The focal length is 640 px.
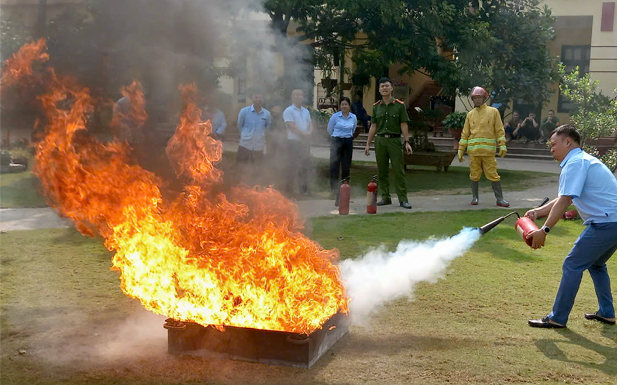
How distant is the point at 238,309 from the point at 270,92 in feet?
16.4

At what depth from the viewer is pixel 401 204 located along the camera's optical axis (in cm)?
1133

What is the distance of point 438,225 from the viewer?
9.86 metres

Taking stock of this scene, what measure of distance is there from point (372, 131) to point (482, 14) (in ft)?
18.4

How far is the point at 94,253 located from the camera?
7.95 metres

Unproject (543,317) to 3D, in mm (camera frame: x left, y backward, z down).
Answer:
(-2068, -5652, 1095)

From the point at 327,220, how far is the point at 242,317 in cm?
526

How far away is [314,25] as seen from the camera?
42.5 feet

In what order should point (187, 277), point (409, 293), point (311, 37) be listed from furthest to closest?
point (311, 37) > point (409, 293) > point (187, 277)

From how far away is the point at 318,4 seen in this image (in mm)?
12297

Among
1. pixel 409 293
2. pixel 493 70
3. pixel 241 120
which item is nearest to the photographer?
pixel 409 293

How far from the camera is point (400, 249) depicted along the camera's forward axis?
24.7ft

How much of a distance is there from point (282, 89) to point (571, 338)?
5.73 m

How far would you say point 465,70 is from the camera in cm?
1471

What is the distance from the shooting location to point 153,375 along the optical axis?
14.6 feet

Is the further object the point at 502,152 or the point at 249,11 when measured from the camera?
the point at 502,152

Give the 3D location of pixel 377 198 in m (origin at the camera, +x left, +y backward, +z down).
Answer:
(-1.32, -12.21, 0.12)

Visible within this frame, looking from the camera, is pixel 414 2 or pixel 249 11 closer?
pixel 249 11

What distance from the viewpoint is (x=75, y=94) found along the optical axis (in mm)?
5551

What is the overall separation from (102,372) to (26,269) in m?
3.23

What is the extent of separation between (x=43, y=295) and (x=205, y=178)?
206 cm

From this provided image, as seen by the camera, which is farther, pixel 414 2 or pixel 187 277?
pixel 414 2

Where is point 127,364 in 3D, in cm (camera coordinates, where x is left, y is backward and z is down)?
(131, -464, 124)
